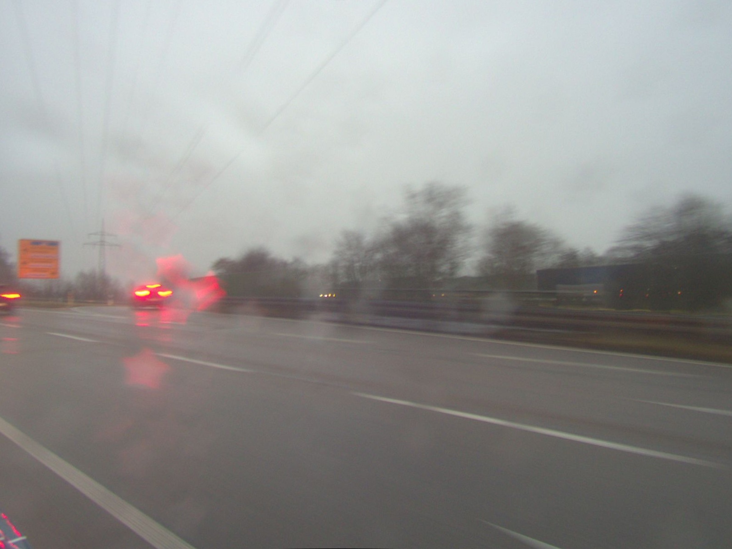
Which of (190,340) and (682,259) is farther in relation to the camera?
(682,259)

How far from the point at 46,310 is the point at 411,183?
84.7ft

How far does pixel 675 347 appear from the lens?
890 centimetres

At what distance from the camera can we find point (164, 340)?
37.2 ft

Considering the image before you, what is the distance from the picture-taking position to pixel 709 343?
8.88 m

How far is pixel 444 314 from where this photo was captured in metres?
13.1

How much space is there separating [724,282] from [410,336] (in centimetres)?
2036

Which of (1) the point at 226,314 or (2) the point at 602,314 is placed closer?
(2) the point at 602,314

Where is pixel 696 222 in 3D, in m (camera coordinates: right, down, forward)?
(25.65, -3.95, 36.98)

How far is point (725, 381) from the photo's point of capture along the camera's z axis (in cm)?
845

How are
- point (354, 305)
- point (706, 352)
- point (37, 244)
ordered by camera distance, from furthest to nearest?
point (37, 244)
point (354, 305)
point (706, 352)

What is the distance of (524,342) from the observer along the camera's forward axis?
10700 millimetres

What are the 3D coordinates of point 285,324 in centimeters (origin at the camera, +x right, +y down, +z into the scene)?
(-264, 158, 1483)

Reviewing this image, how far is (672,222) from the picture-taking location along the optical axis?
36724 mm

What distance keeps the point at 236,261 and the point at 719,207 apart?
3941 cm

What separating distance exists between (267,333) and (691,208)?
37.6 meters

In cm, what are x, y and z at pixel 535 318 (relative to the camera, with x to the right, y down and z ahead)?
(404, 101, 1112)

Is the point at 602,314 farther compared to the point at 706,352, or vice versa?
the point at 602,314

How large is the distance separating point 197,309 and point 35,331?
1205 cm

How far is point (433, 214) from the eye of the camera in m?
32.1

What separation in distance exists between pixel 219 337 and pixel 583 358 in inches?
340

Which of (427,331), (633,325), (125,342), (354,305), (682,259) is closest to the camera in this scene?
(633,325)

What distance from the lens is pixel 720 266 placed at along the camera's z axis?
24115mm
